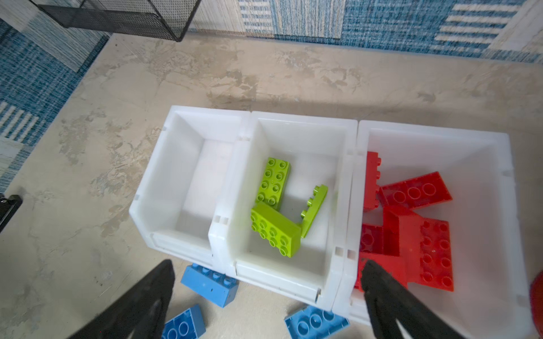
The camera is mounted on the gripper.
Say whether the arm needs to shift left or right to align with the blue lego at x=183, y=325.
left
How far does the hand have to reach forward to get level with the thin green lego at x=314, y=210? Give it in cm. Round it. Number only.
12
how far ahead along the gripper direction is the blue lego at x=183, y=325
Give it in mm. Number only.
65
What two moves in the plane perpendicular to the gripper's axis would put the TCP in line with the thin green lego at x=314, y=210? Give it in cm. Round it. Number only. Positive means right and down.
[6, 6]
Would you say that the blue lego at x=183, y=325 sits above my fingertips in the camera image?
no
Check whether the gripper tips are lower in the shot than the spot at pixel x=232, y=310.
no
